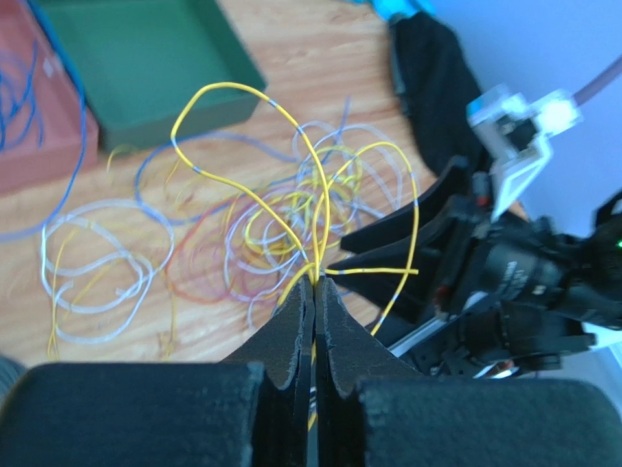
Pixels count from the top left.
sensor-to-surface at [57, 307] distance (centimeters)	36.0
nearer the camera, the surface at [104, 259] or the surface at [403, 202]	surface at [104, 259]
estimated 3D distance, the surface at [519, 125] to the surface at [619, 173] (centimeters)	50.4
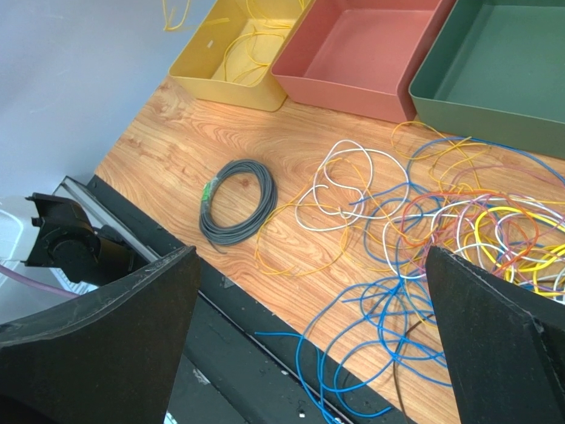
sensor-to-surface at [174, 203] distance (centimeters)	59.9
nearer the camera, the surface at [62, 318] or the surface at [12, 296]	surface at [62, 318]
estimated 3D distance, the surface at [174, 203] to the surface at [71, 346] (centimeters)	53.8
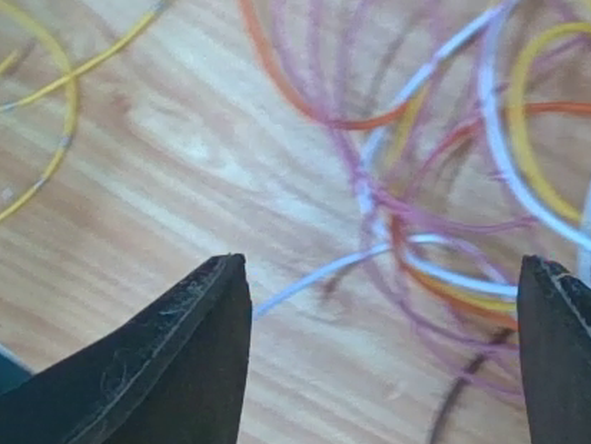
sensor-to-surface at [472, 426] distance (centimeters)	20.6
nearer the camera, the surface at [352, 89] or the surface at [553, 400]	surface at [553, 400]
estimated 3D distance, the surface at [85, 290] to the surface at [574, 327] (centimeters)	16.1
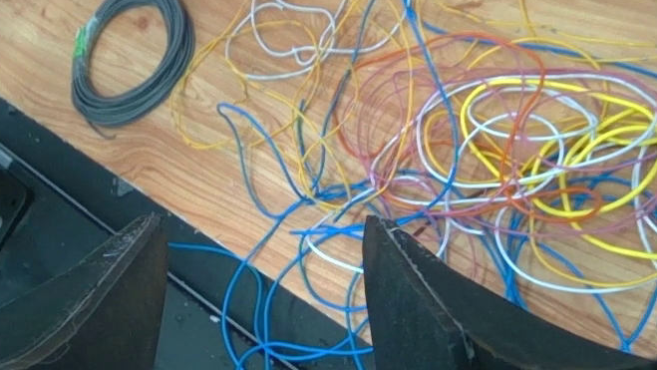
sensor-to-surface at [3, 150] distance (centimeters)	54.1
nearer the camera, the surface at [377, 57] or the surface at [583, 82]	surface at [583, 82]
estimated 3D distance, the surface at [583, 82] to the surface at [377, 57] (centimeters)	12.2
